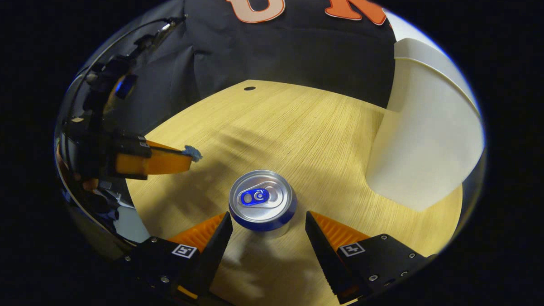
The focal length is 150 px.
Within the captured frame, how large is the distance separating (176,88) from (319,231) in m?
0.789

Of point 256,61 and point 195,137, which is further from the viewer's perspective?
point 256,61

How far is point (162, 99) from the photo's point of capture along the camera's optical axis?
51.7 cm

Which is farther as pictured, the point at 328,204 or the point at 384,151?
the point at 328,204

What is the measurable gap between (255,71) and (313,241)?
29.40 inches

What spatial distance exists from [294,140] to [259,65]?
506mm

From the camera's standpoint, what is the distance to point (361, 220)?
16.6 cm

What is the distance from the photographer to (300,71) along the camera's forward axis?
486mm

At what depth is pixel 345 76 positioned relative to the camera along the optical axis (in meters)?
0.394

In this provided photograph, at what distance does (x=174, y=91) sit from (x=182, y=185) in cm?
59.6

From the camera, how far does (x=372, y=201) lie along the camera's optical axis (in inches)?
7.28

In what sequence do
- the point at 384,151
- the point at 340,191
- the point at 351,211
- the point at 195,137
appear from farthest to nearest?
the point at 195,137 > the point at 340,191 > the point at 351,211 > the point at 384,151

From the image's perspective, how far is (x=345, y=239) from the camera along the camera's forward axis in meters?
0.081

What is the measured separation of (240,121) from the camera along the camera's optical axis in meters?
0.376

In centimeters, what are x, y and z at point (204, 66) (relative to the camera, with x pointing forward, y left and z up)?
(52.3, 31.8, 47.1)

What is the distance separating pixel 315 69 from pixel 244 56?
355 mm

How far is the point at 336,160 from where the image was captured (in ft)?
0.844

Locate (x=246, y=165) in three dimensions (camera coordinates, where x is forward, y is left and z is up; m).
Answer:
(0.264, 0.046, -0.027)

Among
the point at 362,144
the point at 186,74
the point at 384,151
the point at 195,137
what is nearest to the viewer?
the point at 384,151

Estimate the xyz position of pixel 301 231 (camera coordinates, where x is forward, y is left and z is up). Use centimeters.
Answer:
(16.8, -4.1, -11.9)

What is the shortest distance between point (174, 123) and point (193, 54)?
412 millimetres

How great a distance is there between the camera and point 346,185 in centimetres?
21.6

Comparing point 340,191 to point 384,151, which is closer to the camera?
point 384,151
